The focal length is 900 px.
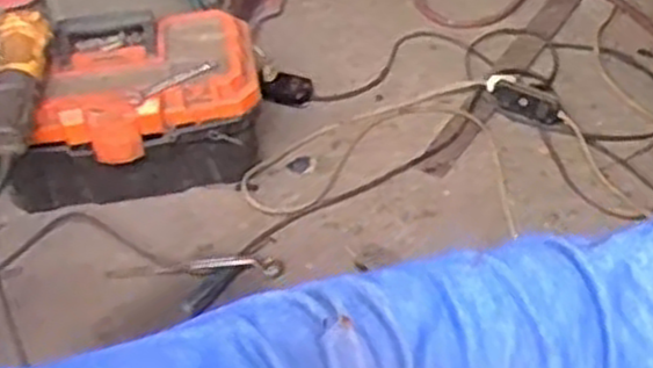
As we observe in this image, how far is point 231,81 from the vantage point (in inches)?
48.08

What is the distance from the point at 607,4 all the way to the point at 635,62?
0.16m

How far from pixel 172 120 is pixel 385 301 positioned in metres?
0.92

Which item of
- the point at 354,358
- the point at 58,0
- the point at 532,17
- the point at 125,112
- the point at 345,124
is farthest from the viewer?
the point at 58,0

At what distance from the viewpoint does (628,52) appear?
1.56 m

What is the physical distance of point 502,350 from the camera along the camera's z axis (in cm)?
31.5

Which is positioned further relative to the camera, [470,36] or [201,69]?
[470,36]

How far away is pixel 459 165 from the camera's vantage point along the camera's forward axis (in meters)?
1.39

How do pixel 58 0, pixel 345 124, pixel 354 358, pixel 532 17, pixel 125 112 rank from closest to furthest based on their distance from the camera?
pixel 354 358 < pixel 125 112 < pixel 345 124 < pixel 532 17 < pixel 58 0

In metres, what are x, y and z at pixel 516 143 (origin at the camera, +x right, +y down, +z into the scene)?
(0.299, -0.064, 1.399)

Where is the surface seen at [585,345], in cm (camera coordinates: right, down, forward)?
(9.3, 5.8, 31.7)

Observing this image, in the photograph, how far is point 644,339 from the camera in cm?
31.8

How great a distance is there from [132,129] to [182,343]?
896 mm

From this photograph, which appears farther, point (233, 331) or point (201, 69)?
point (201, 69)

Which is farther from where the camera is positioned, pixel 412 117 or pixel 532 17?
pixel 532 17

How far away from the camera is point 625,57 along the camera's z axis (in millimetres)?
1545

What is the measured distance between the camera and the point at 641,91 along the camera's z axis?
1462mm

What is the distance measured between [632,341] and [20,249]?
1120 millimetres

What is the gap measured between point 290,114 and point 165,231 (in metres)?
0.27

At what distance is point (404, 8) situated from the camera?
1.61m

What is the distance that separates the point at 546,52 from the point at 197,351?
4.301ft

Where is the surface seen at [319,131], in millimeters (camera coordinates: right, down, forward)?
(-10, -81, 1412)

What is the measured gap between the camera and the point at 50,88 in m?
1.19
